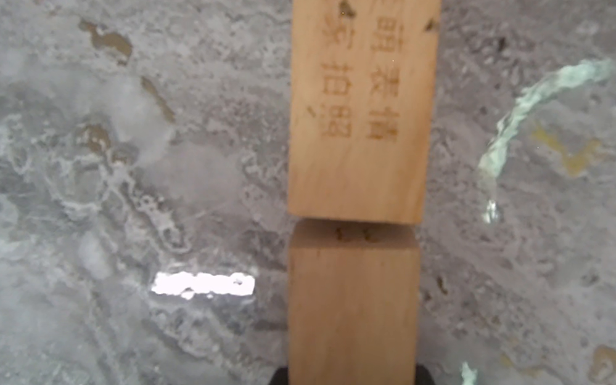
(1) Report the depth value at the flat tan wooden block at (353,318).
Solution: About 3 inches.
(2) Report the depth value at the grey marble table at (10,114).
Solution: About 4 inches.
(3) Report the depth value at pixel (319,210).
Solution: About 3 inches.
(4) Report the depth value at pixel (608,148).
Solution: About 3 inches.
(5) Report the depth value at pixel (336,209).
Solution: About 3 inches.
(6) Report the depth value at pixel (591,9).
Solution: About 3 inches.
